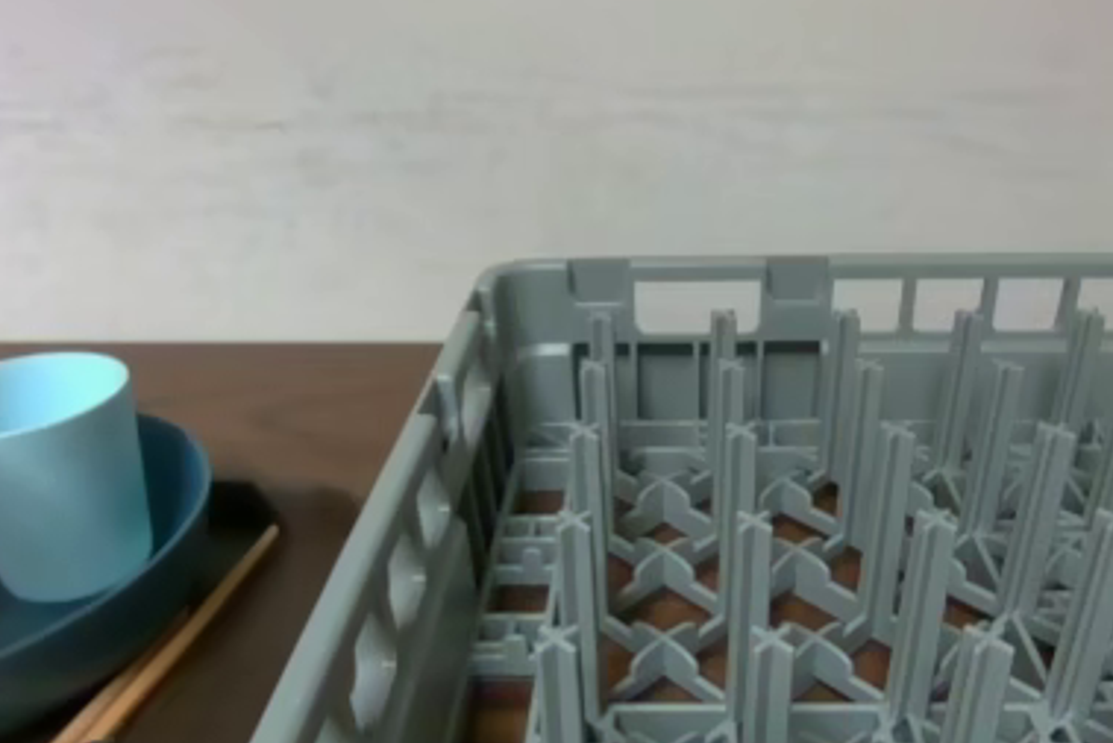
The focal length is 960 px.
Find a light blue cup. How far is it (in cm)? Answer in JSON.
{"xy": [51, 447], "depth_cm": 33.6}
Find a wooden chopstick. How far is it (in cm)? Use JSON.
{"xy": [115, 700], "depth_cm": 33.2}
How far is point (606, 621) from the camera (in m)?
0.366
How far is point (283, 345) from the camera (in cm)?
62.5
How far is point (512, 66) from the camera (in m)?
0.536
